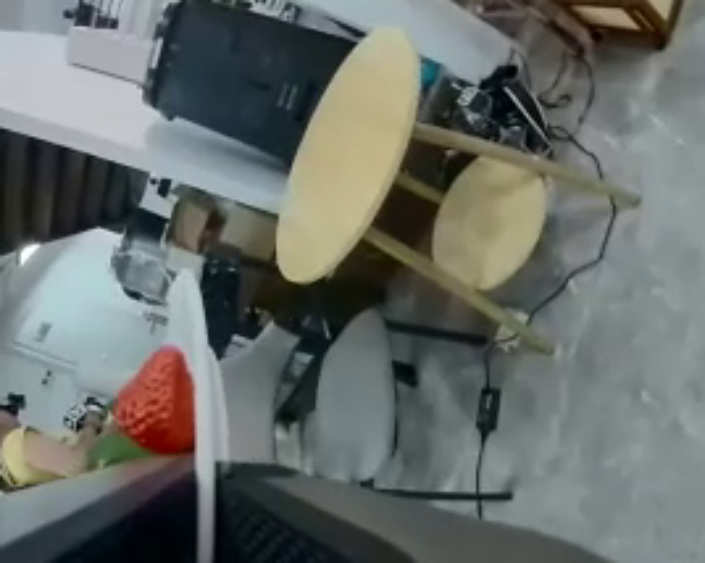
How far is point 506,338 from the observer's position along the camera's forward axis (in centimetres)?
120.2

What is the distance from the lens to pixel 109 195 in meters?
3.02

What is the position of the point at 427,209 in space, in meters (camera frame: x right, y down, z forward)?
(0.293, -0.273, 1.593)

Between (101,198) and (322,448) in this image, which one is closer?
(322,448)

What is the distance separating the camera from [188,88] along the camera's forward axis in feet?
4.82

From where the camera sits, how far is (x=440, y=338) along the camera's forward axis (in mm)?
1264

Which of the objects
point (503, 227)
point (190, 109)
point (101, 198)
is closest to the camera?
point (503, 227)

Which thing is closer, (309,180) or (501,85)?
(309,180)

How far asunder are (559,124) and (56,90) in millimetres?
2253

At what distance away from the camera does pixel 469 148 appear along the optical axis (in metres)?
0.86

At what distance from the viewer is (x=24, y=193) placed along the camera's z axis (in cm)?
211.2

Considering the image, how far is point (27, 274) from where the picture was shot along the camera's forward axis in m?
3.10

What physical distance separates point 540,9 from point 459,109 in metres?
0.39

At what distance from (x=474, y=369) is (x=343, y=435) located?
505 mm

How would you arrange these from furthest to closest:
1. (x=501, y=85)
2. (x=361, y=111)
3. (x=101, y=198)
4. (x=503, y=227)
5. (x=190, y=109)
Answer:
1. (x=101, y=198)
2. (x=190, y=109)
3. (x=501, y=85)
4. (x=503, y=227)
5. (x=361, y=111)

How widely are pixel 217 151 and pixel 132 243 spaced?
1.26m

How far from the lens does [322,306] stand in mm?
1551

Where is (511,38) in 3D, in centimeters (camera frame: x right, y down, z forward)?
(61.2, -82.9, 134.0)

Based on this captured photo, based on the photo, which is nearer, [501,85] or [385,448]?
[385,448]

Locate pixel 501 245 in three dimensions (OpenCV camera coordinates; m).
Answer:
(0.348, -0.079, 0.972)

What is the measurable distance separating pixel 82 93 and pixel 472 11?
1.92m

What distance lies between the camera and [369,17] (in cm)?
119.4

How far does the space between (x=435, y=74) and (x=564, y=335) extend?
93.8 centimetres
